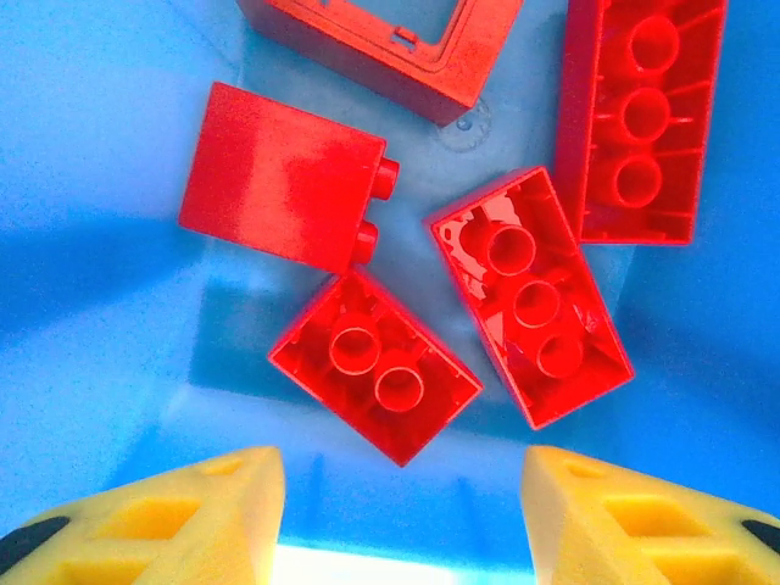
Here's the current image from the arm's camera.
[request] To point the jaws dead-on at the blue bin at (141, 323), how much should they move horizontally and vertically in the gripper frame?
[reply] 5.5 cm to the left, then 2.2 cm up.
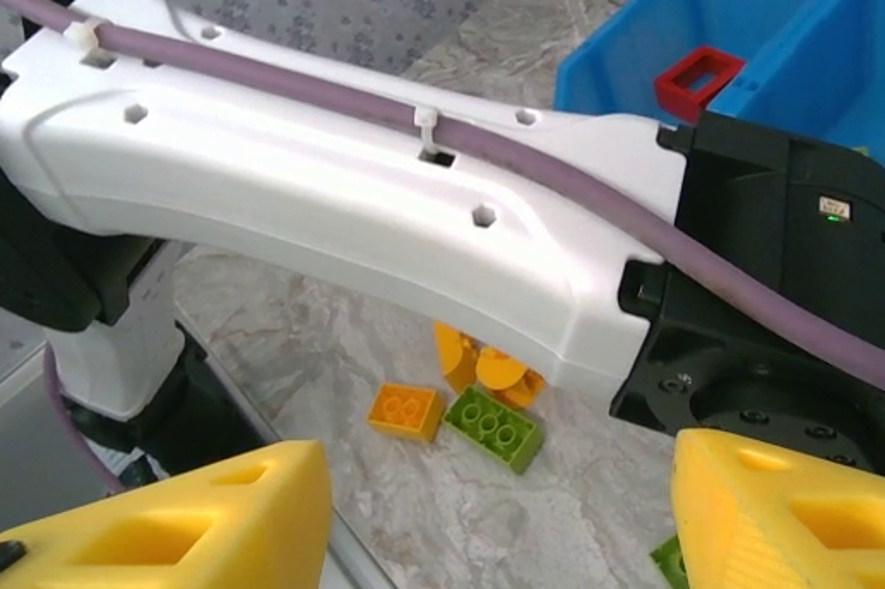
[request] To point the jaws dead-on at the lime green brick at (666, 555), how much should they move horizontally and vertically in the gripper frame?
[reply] 9.4 cm to the right, then 24.9 cm down.
